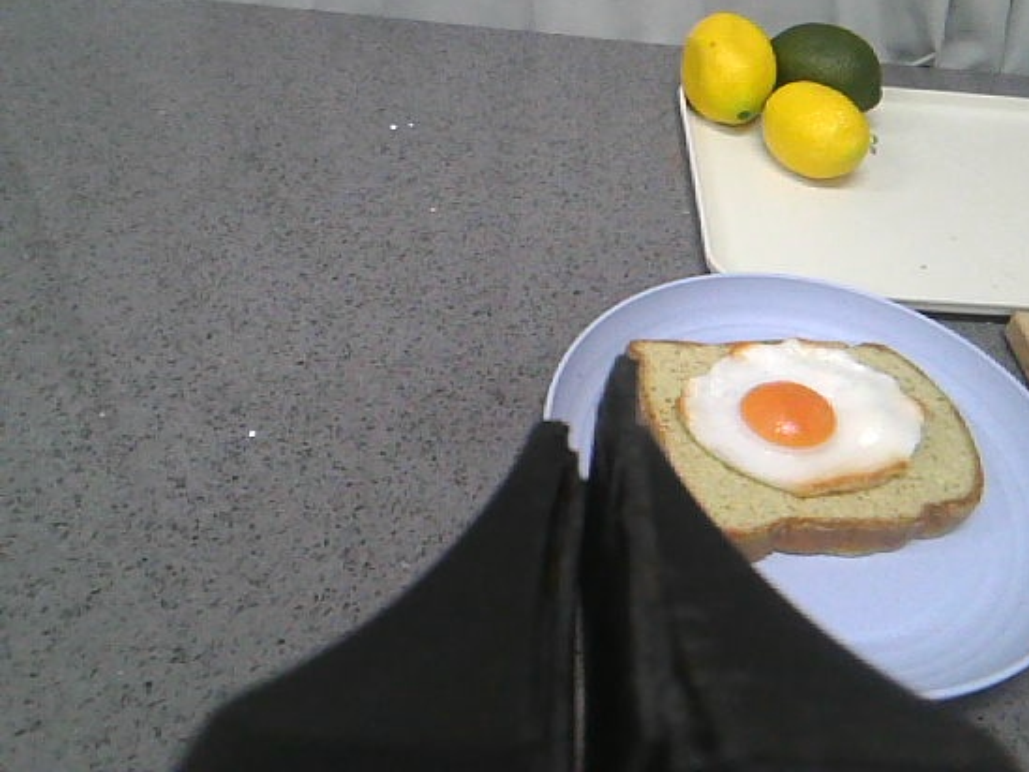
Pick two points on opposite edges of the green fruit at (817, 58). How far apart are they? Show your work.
Physical size ~ 7.6 cm
Edge pixels: (773, 47), (880, 75)
Size in pixels = sqrt((880 - 773)**2 + (75 - 47)**2) = 111 px
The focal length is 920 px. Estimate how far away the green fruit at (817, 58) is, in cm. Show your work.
Depth = focal length * physical size / size in pixels = 920 * 7.6 / 111 = 63.0 cm
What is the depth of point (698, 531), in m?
0.091
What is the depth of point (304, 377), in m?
0.431
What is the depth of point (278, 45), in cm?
70.7
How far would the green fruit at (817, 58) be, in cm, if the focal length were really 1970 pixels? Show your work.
Depth = focal length * physical size / size in pixels = 1970 * 7.6 / 111 = 134.9 cm
